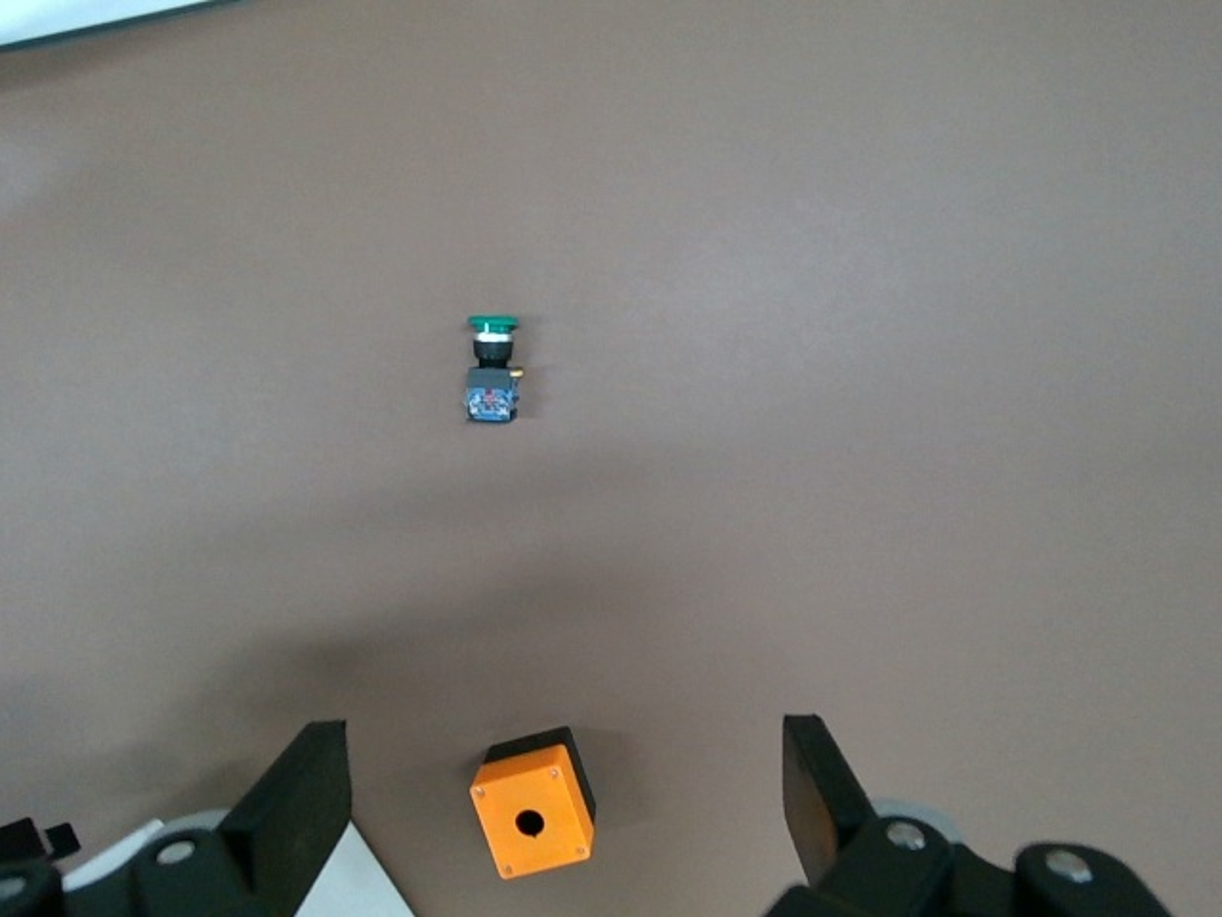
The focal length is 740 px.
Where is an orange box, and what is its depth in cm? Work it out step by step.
Location: (531, 797)
Opposite edges: (515, 739), (552, 868)
Apparent size = √((552 − 515)² + (868 − 739)²) = 134 px
Physical size ≈ 9.9 cm
Depth = focal length × physical size ÷ apparent size = 740 × 9.9 ÷ 134 = 54.7 cm
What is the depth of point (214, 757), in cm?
63.2
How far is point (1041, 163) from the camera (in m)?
0.531
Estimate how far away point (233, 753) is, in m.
0.631
